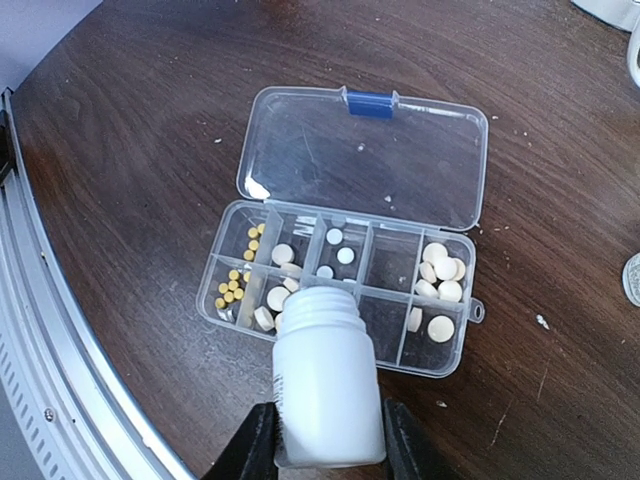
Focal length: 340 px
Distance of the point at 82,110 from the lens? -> Approx. 278 millimeters.
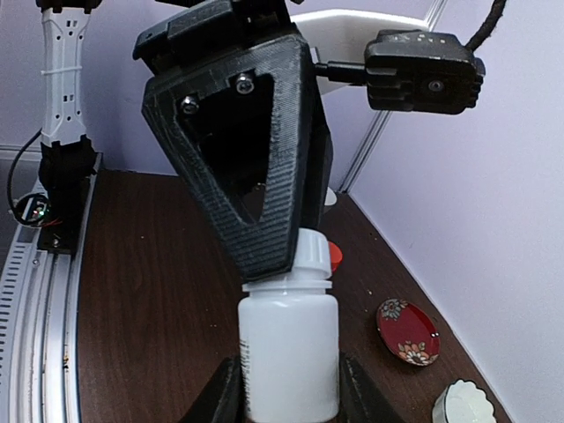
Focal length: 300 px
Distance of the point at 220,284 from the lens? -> Approx. 465 millimeters.
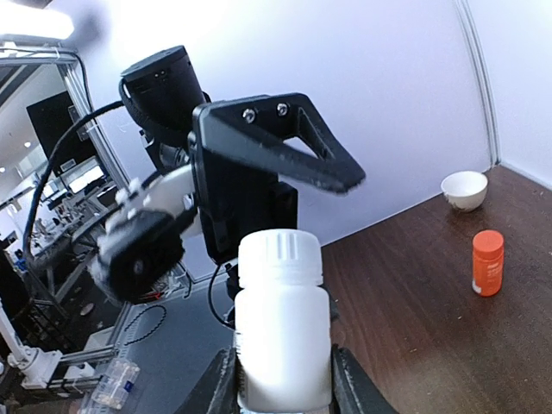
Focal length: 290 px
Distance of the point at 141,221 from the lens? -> Approx. 144 millimeters.
